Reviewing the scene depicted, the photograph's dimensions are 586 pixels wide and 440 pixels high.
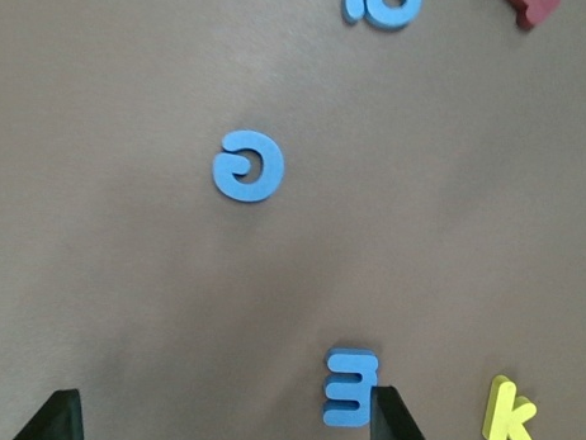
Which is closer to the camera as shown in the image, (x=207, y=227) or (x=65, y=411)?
(x=65, y=411)

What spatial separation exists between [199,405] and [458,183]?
162 millimetres

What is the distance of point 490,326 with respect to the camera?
24.5cm

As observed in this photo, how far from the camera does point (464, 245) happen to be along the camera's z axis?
0.780ft

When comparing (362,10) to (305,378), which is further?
(305,378)

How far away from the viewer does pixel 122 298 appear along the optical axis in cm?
22.6

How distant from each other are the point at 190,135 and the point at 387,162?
91 mm

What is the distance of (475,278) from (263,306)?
0.102 meters

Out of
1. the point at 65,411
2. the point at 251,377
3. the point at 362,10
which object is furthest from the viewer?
the point at 251,377

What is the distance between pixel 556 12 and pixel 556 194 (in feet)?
0.272

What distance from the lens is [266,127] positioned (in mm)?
222

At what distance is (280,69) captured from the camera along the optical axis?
0.219 metres

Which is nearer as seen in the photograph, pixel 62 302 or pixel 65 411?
pixel 65 411

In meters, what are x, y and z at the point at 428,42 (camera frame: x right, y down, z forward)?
(0.060, -0.080, 0.224)

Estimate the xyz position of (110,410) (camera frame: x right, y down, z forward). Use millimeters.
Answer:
(-88, 93, 232)

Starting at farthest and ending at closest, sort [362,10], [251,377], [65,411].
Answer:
[251,377] → [362,10] → [65,411]

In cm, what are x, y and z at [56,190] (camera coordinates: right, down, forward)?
(-10.8, -1.3, 21.6)

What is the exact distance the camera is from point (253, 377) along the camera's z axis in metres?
0.237

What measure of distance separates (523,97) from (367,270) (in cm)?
10.7

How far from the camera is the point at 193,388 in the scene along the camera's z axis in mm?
235

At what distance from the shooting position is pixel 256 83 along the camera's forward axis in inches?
8.63

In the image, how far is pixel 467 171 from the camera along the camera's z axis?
233mm

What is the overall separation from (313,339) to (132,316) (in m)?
0.087
